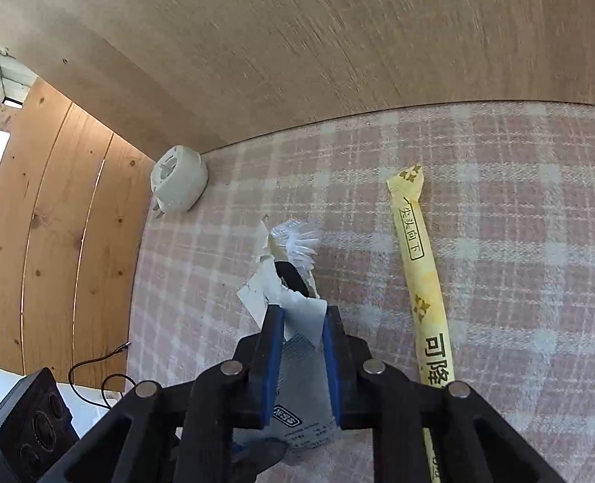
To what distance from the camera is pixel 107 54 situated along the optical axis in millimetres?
164

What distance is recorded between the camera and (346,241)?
165 mm

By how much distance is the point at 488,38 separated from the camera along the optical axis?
0.278ft

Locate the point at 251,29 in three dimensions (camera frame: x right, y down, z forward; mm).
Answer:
(-27, -124, 130)

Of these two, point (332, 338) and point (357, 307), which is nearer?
point (332, 338)

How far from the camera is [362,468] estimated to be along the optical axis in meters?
0.122

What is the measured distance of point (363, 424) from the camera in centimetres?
6.5

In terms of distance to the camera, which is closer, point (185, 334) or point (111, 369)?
point (185, 334)

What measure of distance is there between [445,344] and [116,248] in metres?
0.411

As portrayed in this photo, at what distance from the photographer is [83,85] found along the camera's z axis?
0.212 m

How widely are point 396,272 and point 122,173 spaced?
0.396 meters

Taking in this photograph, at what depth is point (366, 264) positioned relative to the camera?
15.4 cm

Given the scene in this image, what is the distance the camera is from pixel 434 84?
0.422ft

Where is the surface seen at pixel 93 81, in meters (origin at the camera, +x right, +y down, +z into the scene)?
(-0.216, -0.167, 0.204)

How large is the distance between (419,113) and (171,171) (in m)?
0.232

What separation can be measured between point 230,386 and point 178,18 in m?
0.199

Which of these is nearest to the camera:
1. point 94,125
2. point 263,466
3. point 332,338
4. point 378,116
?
point 332,338

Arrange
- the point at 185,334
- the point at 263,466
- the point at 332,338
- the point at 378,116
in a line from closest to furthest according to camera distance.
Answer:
1. the point at 332,338
2. the point at 263,466
3. the point at 378,116
4. the point at 185,334

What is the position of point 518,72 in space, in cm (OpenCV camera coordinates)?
(11.3, -8.7, 9.2)

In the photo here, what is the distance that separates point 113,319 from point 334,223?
36.1 cm

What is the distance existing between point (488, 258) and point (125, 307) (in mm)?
432

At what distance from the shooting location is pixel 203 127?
0.248m

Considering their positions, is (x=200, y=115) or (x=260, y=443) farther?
(x=200, y=115)
